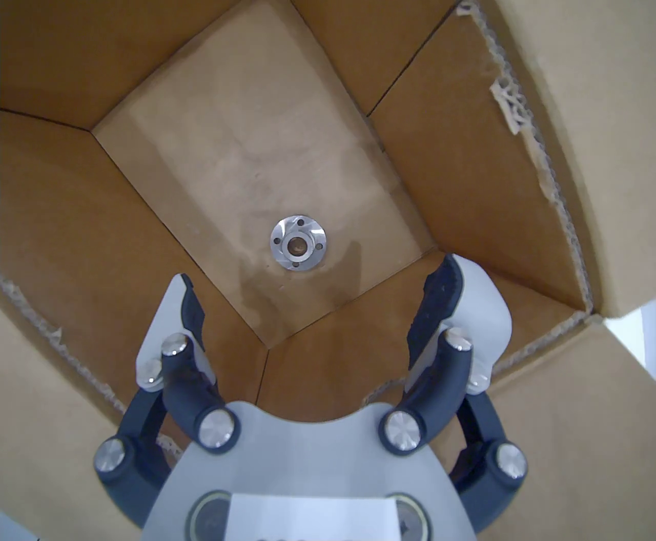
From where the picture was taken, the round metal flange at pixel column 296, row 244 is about 240mm away.
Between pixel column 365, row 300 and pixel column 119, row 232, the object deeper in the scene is pixel column 365, row 300.
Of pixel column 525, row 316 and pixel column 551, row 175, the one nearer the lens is pixel column 551, row 175.
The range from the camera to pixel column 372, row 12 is 120mm.
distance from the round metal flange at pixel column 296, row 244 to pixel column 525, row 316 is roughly 183mm
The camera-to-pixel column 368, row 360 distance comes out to 173mm.
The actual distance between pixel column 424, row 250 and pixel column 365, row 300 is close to 81mm.
